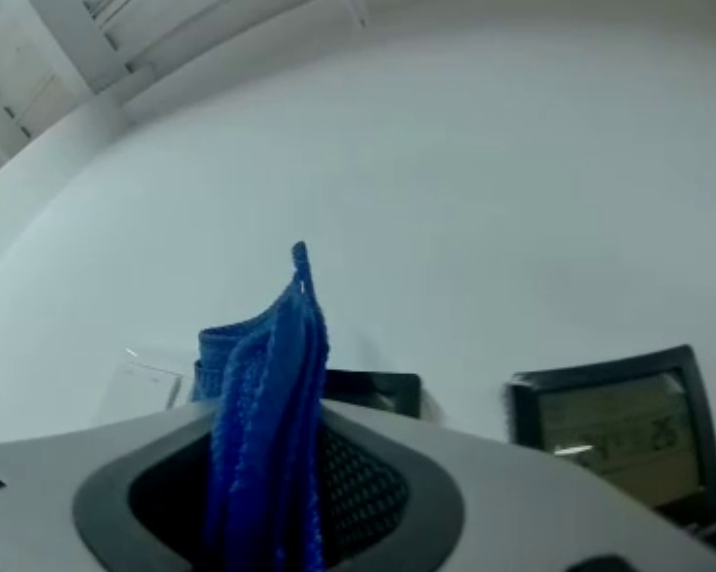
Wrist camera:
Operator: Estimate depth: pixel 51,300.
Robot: 269 mm
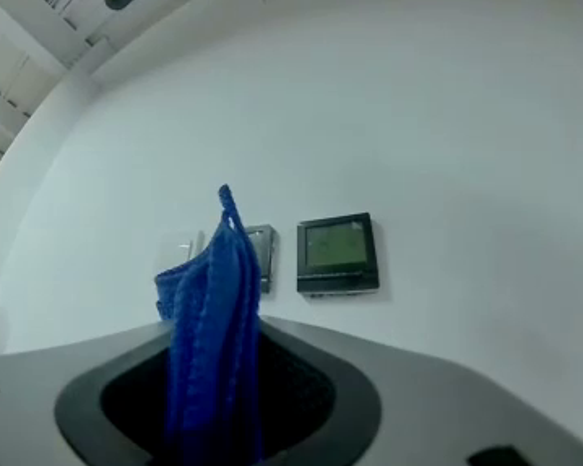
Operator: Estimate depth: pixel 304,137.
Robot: 371 mm
